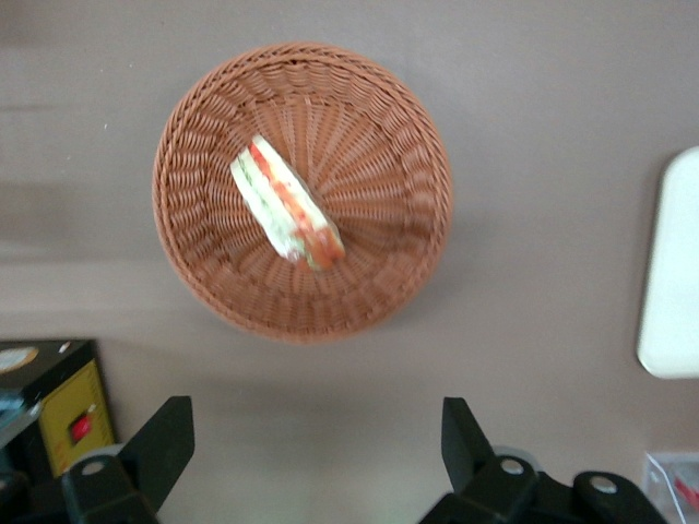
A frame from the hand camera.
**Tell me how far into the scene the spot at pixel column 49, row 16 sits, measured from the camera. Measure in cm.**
It's 42.3 cm away.

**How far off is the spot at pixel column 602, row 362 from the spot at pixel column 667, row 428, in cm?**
Roughly 13.4 cm.

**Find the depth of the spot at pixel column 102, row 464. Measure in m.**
About 0.106 m.

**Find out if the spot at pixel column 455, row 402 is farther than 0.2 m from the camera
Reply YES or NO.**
NO.

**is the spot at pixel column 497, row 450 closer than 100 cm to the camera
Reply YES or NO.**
YES.

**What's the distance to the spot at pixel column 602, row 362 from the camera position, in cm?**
That's 51.7 cm.

